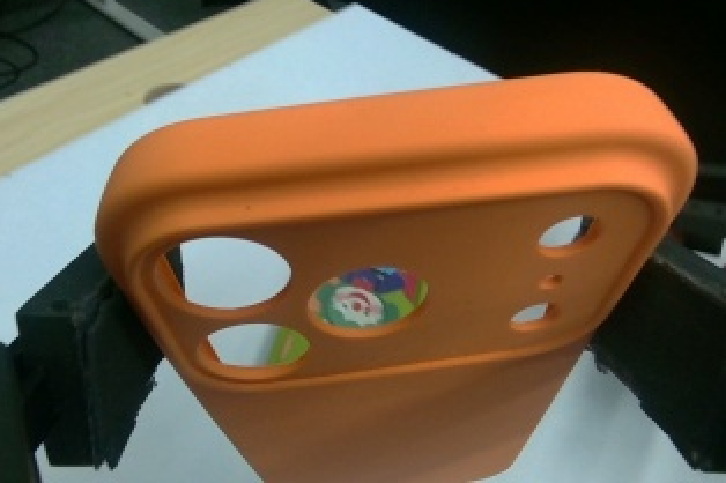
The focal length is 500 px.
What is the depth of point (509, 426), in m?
0.112
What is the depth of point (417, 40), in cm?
53.0
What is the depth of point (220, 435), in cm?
23.7
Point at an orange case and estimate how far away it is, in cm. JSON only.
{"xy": [419, 181], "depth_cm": 5.7}
